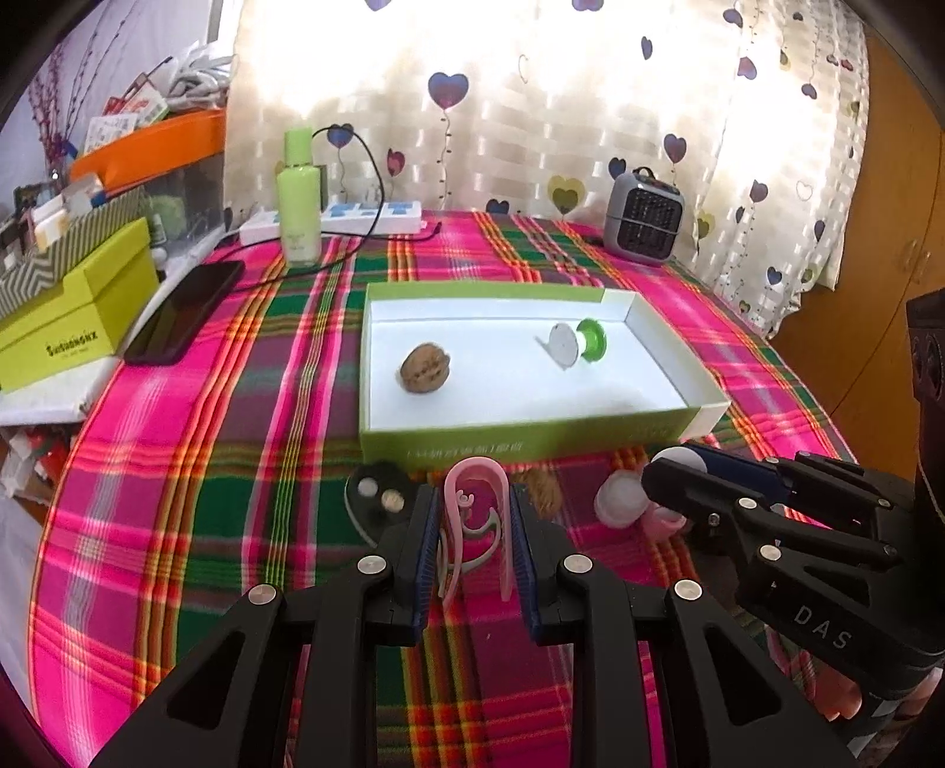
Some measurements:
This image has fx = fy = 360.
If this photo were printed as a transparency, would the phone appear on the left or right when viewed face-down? Right.
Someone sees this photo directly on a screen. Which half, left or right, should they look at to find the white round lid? Right.
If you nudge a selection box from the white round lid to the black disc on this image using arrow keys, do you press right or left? Left.
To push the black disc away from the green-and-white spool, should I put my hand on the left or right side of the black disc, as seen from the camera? Right.
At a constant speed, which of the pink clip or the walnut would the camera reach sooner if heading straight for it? The pink clip.
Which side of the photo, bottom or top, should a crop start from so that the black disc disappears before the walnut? Bottom.
